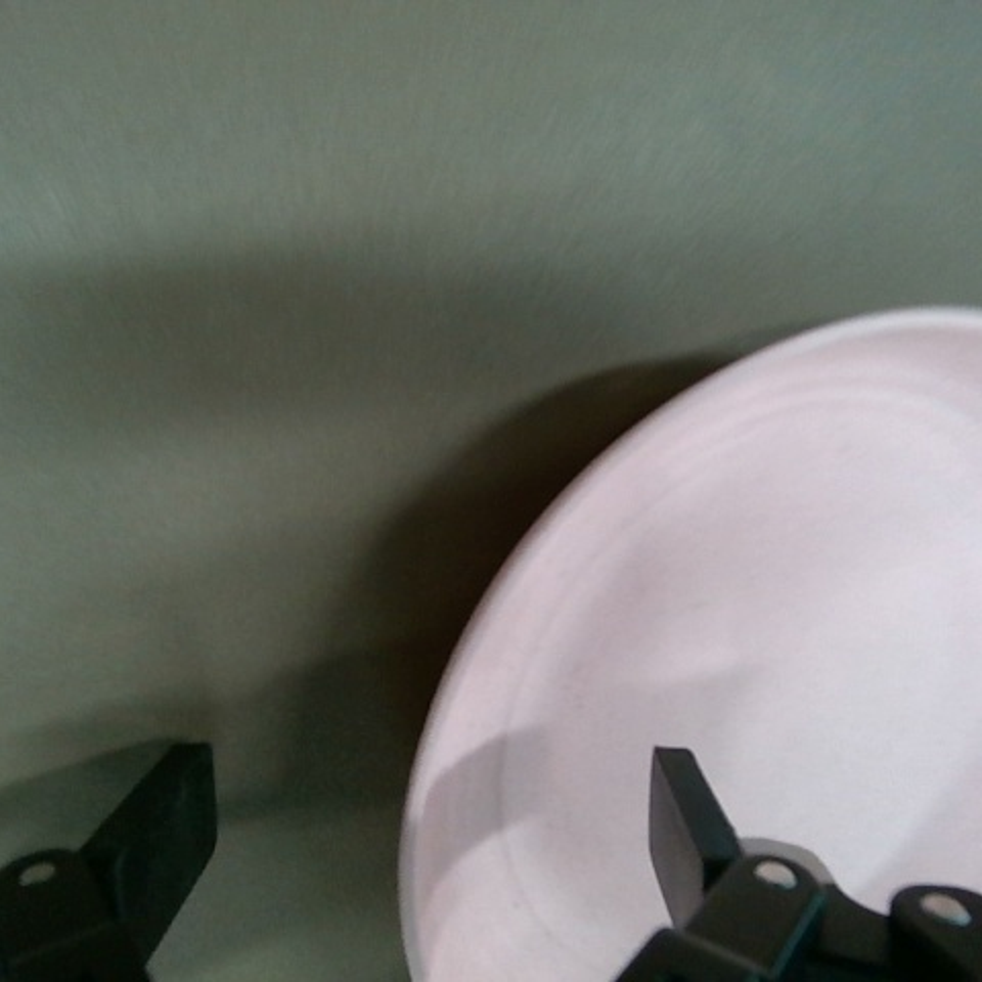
Am I to the right of the pale pink plate seen at column 802, row 655, meaning I should slide left?
no
vertical distance from gripper axis to the pale pink plate seen at column 802, row 655 (tool frame) (millimetres)?
Go 23mm up.
Find the distance between the pale pink plate seen at column 802, row 655 and the camera. Report lengths in millimetres.
The depth is 188mm.
